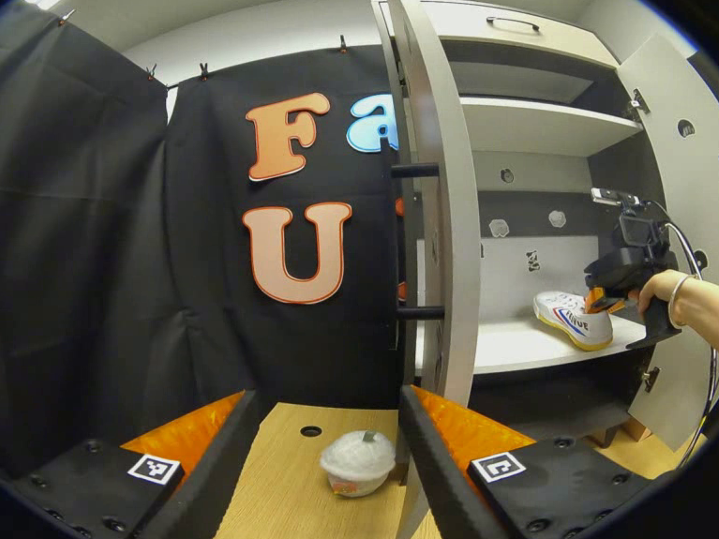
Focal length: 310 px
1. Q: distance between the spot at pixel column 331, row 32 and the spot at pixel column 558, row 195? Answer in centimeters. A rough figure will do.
It's about 108 cm.
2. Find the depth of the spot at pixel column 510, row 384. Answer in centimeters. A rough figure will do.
Depth: 63 cm.
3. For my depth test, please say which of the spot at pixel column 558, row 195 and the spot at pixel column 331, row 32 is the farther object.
It's the spot at pixel column 331, row 32.
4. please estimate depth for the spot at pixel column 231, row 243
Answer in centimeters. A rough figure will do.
It's roughly 89 cm from the lens.
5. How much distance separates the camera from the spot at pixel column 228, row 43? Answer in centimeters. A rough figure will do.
Looks like 88 cm.
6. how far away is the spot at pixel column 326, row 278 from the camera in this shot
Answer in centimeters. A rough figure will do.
Roughly 86 cm.
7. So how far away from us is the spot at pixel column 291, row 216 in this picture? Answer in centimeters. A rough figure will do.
85 cm.
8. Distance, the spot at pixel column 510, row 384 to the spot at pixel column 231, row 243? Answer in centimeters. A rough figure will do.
About 93 cm.
